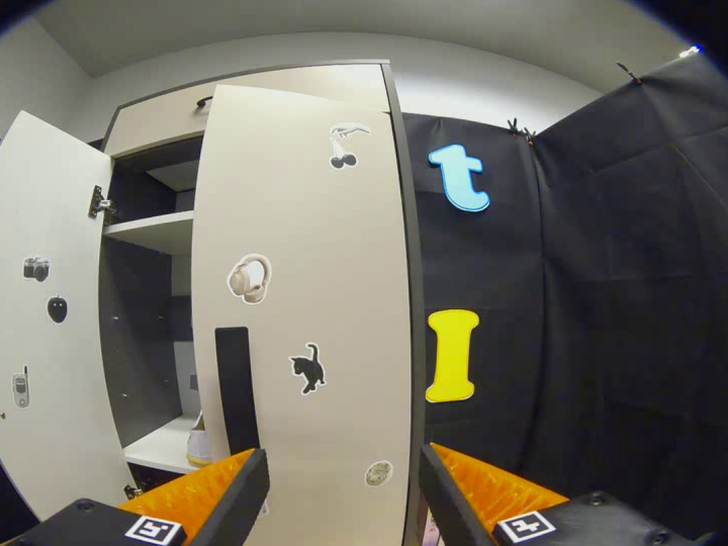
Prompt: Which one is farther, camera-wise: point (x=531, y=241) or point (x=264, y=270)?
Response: Point (x=531, y=241)

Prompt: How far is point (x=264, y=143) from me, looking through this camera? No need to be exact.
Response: 37cm

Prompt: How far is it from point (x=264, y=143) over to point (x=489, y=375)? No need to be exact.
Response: 98cm

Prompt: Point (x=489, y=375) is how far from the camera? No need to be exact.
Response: 96cm

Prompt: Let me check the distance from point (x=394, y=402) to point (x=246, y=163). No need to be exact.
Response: 39cm

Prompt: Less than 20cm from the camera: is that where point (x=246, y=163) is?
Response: No

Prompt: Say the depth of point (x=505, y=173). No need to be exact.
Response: 113cm

